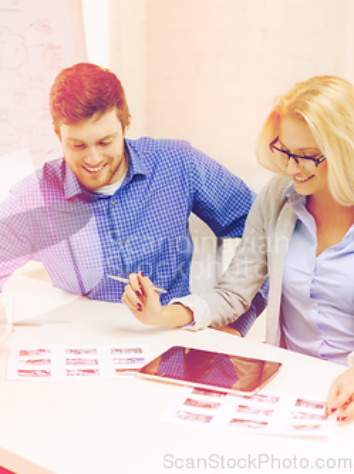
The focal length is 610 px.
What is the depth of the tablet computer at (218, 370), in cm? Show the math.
Endpoints: (151, 360), (269, 380)
Real size ≈ 22.4 cm
Size in the image = √((269 − 151)² + (380 − 360)²) = 120 px
Distance = focal length × real size / size in the image = 610 × 22.4 / 120 = 113.9 cm
